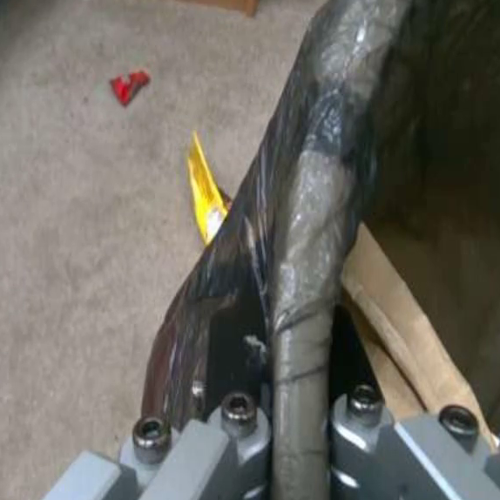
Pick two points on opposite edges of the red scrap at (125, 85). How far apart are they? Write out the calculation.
Physical size ≈ 6.0 cm
Edge pixels: (116, 95), (141, 70)
Size in pixels = sqrt((141 - 116)^2 + (95 - 70)^2) = 35 px
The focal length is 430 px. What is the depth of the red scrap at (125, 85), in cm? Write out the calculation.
Distance = focal length * physical size / size in pixels = 430 * 6.0 / 35 = 73.7 cm
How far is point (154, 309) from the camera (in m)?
0.497
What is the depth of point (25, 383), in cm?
44.4
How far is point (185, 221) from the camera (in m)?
0.564
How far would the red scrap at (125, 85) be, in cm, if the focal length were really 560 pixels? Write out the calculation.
Distance = focal length * physical size / size in pixels = 560 * 6.0 / 35 = 96.0 cm
